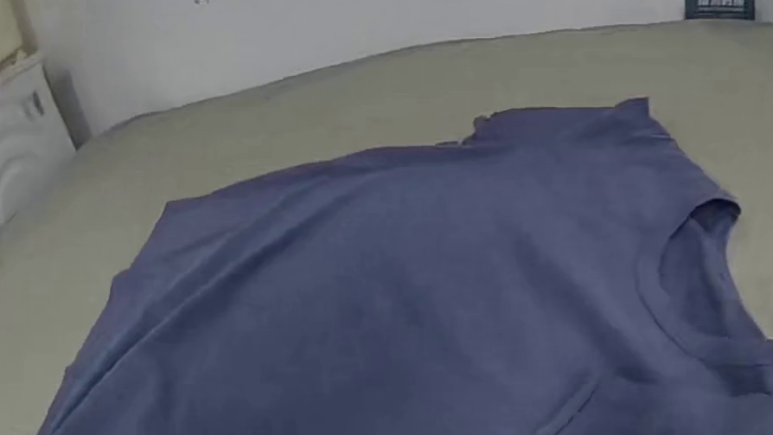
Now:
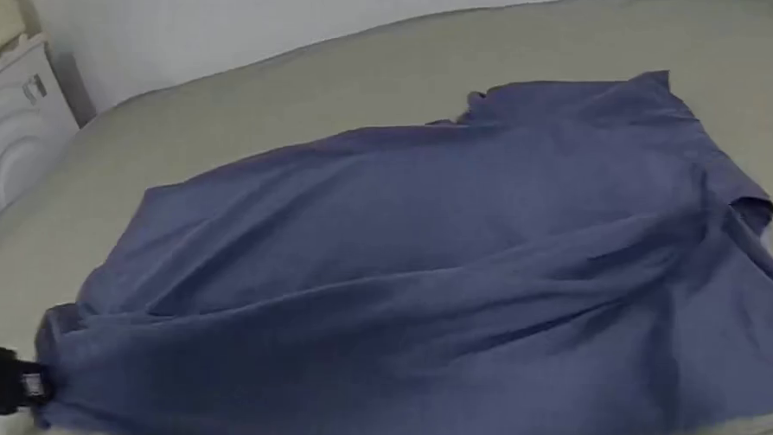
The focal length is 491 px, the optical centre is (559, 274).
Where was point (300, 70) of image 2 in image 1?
[300, 96]
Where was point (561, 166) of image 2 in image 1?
[558, 182]
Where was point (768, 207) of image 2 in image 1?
[733, 207]
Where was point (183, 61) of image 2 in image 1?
[179, 85]
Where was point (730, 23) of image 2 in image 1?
[702, 52]
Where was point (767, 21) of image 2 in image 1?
[736, 48]
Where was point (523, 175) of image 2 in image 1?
[526, 189]
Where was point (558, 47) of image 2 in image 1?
[546, 77]
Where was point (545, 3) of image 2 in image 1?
[529, 34]
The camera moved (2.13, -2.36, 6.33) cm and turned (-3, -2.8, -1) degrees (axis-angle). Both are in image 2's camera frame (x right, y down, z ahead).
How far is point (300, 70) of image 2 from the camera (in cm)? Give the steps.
In image 1: (300, 96)
Lens distortion: too large to triangulate
Depth by eye ≈ 78.7 cm
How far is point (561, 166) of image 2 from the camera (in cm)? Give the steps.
In image 1: (558, 182)
Lens distortion: small
Without the rotation = (558, 182) rotated by (3, 2.8, 1) degrees = (584, 155)
Parallax in x = 584 − 561 = 23 px
Pixels from centre = 584 − 559 = 25 px
Depth = (focal length × move right − pixels from centre × move ahead) ÷ parallax = (491 × 2.13 − 25 × 6.33) ÷ 23 = (1045.83 − 158.25) ÷ 23 = 887.58 ÷ 23 = 38.6 cm
